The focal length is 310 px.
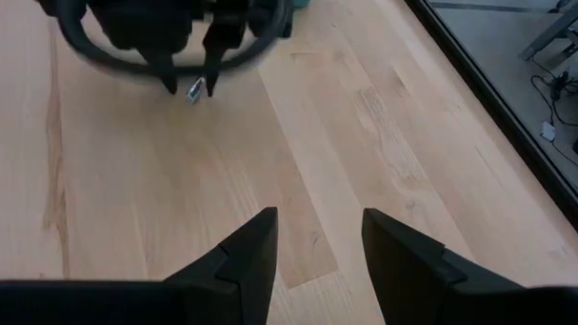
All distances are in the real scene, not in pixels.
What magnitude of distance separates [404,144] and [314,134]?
107 millimetres

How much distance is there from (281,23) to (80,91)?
0.628ft

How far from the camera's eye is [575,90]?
7.816 feet

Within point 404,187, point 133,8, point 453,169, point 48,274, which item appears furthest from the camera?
point 453,169

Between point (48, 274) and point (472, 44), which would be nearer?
point (48, 274)

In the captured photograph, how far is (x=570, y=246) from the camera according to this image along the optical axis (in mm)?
332

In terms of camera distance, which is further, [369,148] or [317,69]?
[317,69]

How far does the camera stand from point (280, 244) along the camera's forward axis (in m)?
0.252

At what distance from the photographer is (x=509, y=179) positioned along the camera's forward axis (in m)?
0.362

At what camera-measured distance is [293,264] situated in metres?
0.246

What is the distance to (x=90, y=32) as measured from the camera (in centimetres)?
31.3

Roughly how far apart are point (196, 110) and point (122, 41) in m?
0.100

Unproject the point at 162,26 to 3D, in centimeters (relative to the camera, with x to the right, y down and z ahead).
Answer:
(-7.7, -8.3, 18.8)

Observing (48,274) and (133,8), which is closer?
(133,8)

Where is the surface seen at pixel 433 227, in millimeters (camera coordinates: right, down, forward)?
(142, 64, 299)

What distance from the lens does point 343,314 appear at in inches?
9.32

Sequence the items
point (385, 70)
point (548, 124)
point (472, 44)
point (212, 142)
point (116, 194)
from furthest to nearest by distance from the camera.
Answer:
point (472, 44) > point (548, 124) > point (385, 70) > point (212, 142) > point (116, 194)

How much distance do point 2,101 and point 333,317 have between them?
318mm

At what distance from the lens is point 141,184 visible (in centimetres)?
24.8

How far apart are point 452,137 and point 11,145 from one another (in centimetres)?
43.5

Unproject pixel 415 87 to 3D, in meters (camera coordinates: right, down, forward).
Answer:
(0.167, -0.099, 0.404)

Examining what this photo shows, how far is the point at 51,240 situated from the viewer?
0.213 metres

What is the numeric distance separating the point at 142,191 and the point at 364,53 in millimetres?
320
